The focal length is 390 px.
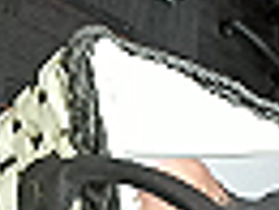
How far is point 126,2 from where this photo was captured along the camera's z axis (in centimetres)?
125.4

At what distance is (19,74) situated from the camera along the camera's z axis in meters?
0.98

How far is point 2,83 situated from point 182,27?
2.266 ft

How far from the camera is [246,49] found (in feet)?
5.33

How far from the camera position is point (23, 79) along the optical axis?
0.98 meters

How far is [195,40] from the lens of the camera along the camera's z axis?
4.686 ft

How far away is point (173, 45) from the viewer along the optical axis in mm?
1354

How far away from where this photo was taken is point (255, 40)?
1.48 m

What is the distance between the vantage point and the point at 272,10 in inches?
69.12

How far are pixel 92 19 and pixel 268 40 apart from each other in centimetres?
94.6

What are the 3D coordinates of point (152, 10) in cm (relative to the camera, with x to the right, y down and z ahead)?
(4.7, -31.0, 132.0)

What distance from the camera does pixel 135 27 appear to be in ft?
4.12

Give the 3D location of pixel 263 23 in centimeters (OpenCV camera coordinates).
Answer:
(57.3, -37.4, 175.8)

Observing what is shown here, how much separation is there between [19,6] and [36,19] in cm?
4.8

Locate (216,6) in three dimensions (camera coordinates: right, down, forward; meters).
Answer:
(0.310, -0.391, 1.554)
